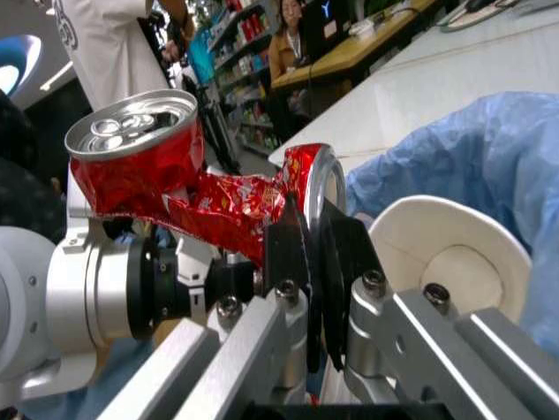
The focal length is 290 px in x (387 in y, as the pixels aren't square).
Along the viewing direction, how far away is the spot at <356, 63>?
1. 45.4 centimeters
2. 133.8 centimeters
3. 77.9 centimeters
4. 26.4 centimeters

2. 133.8 centimeters

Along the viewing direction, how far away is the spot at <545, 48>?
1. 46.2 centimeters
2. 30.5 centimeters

1. 46.2 centimeters

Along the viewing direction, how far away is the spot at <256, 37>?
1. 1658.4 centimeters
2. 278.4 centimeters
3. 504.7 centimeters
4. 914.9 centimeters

2. 278.4 centimeters

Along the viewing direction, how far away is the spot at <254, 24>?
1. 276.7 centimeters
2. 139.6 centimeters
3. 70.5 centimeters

1. 276.7 centimeters

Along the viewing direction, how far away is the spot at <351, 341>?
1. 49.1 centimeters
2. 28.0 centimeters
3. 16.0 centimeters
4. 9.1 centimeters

4. 9.1 centimeters

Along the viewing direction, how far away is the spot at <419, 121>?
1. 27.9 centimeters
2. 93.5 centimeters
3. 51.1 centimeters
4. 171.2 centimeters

3. 51.1 centimeters

